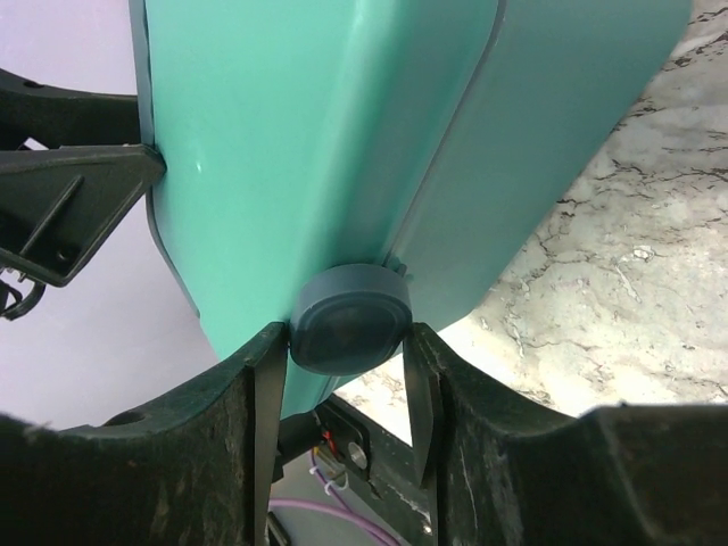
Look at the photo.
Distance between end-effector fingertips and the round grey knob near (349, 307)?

approx. 1.9 cm

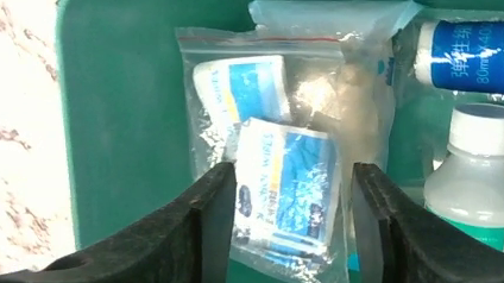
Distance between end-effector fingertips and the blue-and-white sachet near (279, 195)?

approx. 6.1 cm

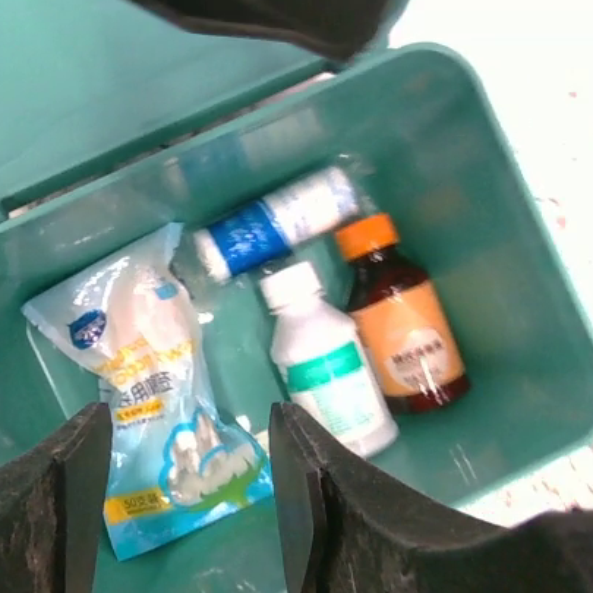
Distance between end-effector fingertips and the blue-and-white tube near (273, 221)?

approx. 16.1 cm

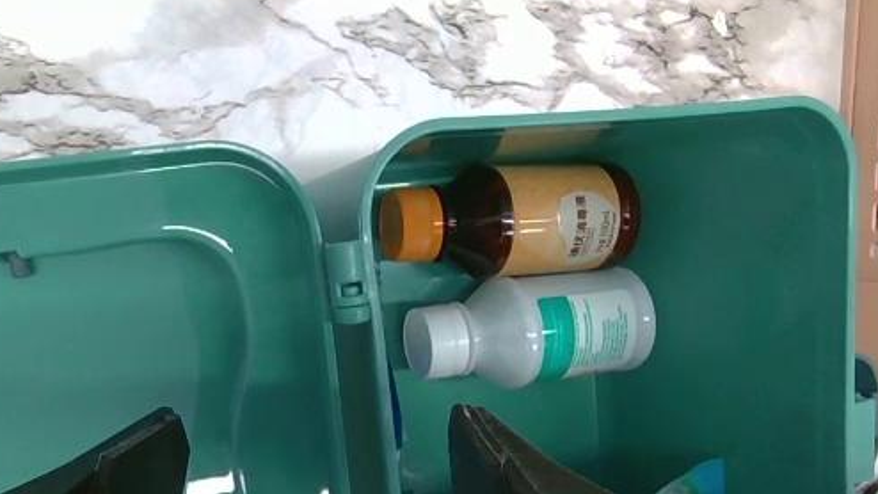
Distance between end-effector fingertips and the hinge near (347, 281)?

approx. 3.7 cm

